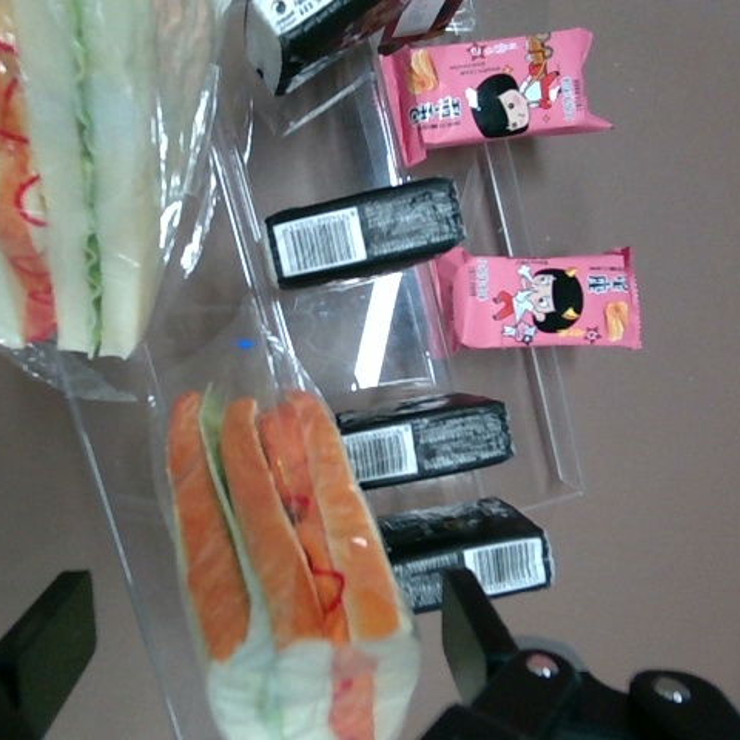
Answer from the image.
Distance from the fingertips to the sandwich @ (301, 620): 4.1cm.
